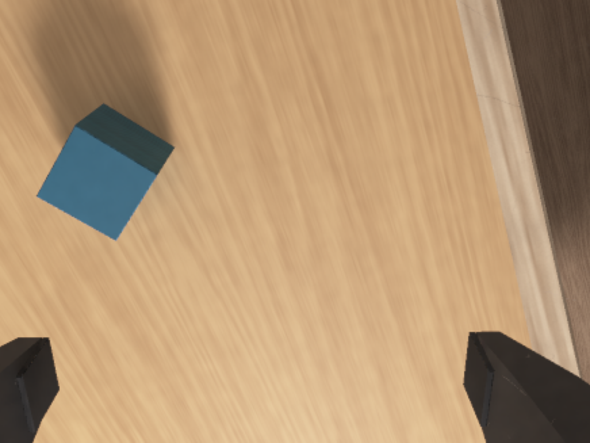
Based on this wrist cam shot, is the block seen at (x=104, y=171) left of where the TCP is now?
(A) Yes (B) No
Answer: (A) Yes
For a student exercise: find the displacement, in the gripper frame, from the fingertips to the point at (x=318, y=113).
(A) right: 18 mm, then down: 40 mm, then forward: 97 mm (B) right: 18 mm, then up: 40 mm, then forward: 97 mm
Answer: (B) right: 18 mm, then up: 40 mm, then forward: 97 mm
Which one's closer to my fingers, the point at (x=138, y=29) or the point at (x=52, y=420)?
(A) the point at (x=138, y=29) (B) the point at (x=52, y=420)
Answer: (A) the point at (x=138, y=29)
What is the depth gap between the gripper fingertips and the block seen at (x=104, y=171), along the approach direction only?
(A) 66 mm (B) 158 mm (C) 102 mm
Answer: (A) 66 mm
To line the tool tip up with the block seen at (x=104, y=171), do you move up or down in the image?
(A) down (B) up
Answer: (B) up
